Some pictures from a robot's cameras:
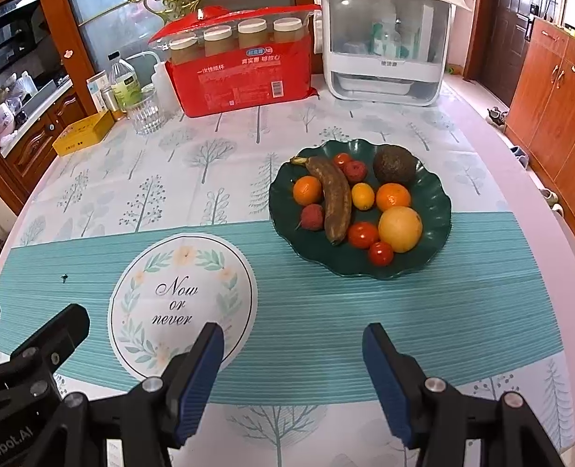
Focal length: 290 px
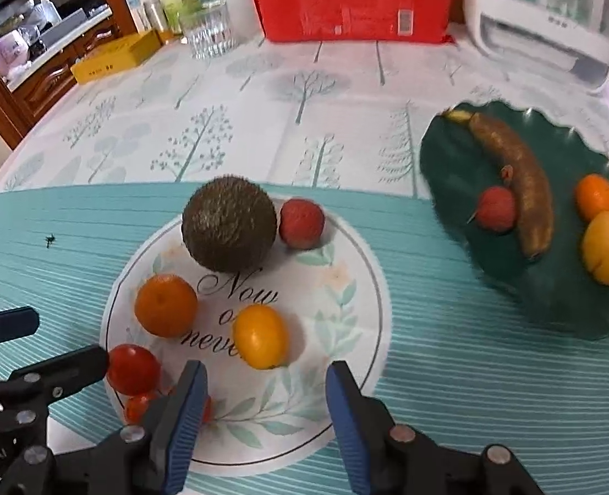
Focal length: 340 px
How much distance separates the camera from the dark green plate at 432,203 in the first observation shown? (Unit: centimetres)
35 cm
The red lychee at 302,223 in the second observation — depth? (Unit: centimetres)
21 cm
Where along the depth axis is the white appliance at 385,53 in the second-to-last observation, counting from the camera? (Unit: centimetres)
46 cm
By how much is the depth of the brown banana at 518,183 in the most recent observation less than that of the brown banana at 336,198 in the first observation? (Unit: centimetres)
13 cm
